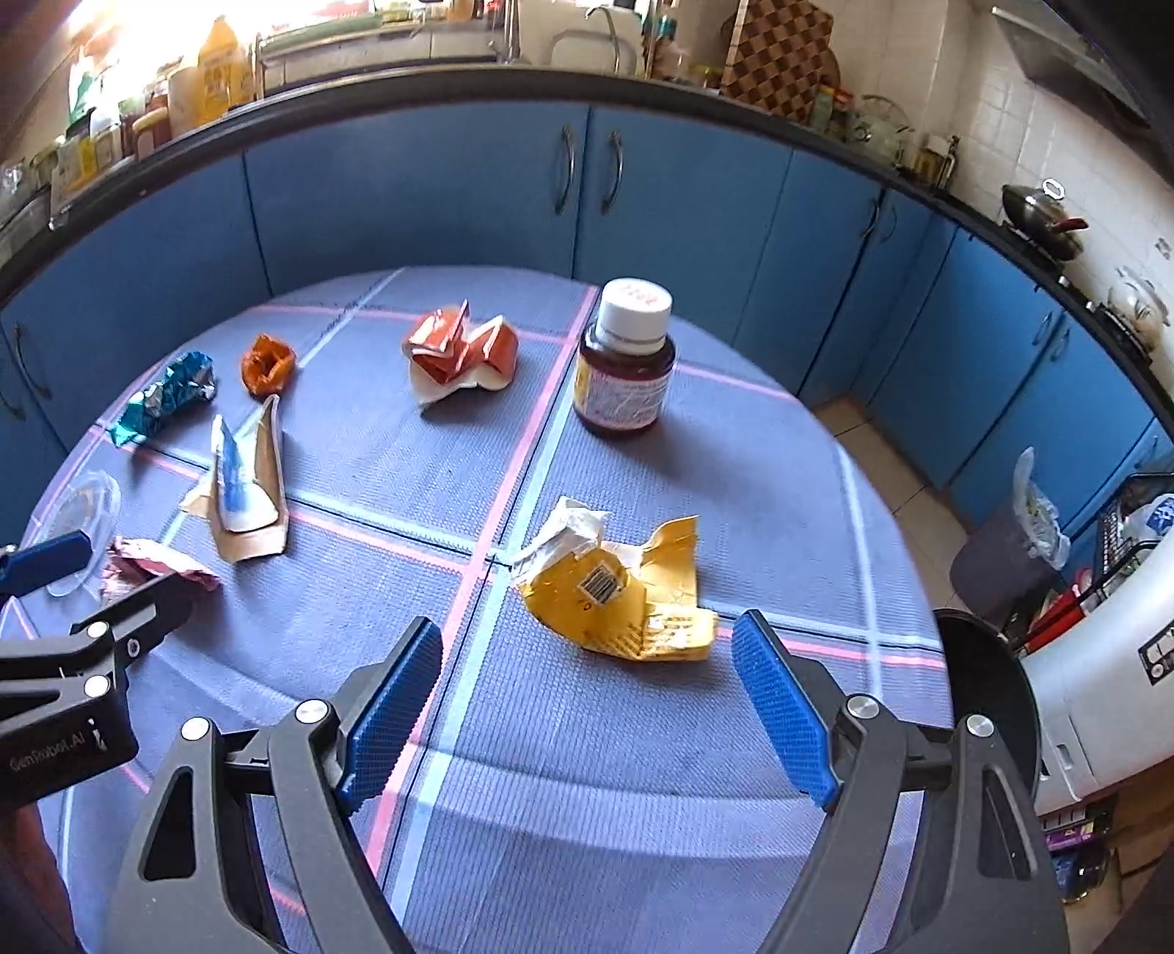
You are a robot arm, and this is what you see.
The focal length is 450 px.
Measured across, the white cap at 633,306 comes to 3 cm.
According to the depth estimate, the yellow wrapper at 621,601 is 15 cm from the camera.
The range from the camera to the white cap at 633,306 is 17 cm.
